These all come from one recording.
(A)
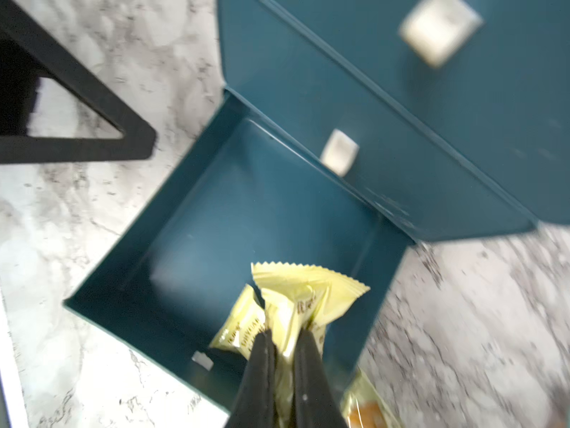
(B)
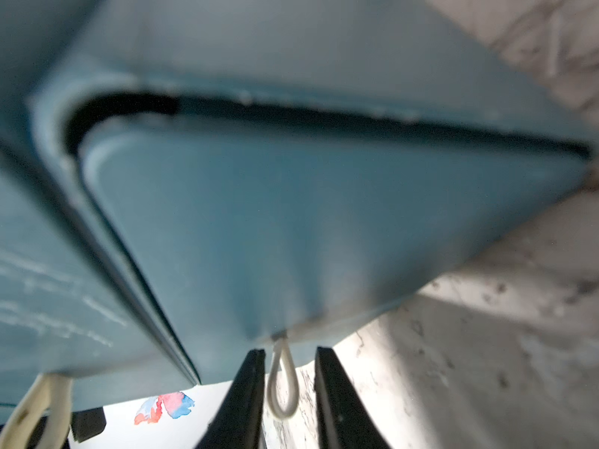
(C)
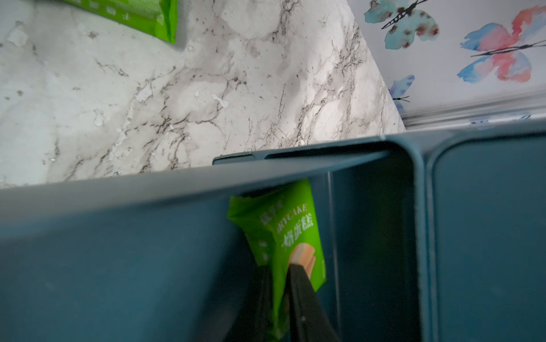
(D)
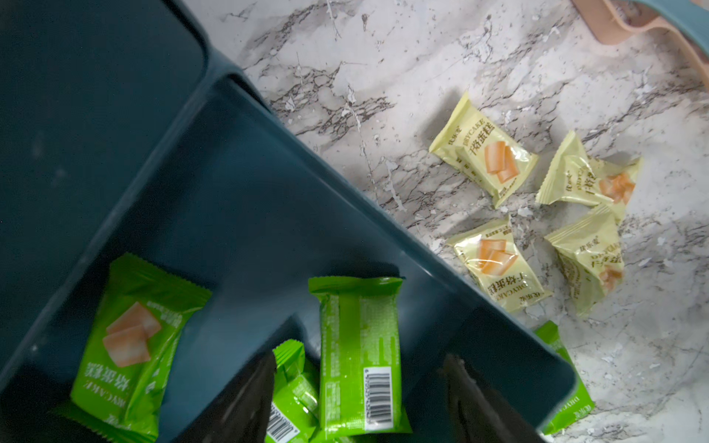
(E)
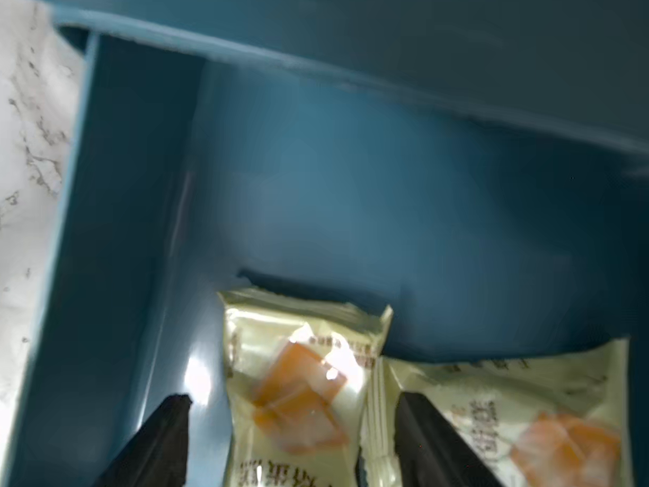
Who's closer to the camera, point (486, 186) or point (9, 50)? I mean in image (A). Point (9, 50).
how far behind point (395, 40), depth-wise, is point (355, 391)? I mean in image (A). ~12.3 centimeters.
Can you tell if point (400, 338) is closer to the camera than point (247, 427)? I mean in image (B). Nope.
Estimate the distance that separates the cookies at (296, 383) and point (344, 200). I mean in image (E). ~5.9 centimeters.
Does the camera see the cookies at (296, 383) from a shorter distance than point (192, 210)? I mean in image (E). Yep.
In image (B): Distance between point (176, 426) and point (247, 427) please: ~61.3 centimeters.
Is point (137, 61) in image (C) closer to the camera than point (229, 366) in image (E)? Nope.
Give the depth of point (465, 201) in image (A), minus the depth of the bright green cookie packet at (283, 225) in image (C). 3.9 centimeters.
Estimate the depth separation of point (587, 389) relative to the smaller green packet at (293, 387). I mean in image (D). ~7.5 centimeters.
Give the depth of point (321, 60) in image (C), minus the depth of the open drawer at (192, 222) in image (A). 4.7 centimeters.
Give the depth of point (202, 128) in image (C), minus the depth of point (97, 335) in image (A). -2.6 centimeters.
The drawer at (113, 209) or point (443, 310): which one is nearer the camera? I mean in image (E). The drawer at (113, 209).
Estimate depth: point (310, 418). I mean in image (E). ~10.2 centimeters.
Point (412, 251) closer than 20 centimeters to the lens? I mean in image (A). Nope.
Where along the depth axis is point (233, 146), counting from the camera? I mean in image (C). ~18.4 centimeters.
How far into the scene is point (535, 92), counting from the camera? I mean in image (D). ~19.2 centimeters.
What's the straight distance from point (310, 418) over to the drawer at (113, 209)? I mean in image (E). ~7.3 centimeters.
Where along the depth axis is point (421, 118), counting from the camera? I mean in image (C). ~50.1 centimeters.
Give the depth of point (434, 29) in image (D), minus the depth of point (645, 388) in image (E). 4.3 centimeters.
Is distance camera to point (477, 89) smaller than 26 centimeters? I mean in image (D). Yep.
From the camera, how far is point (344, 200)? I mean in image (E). ~12.8 centimeters.
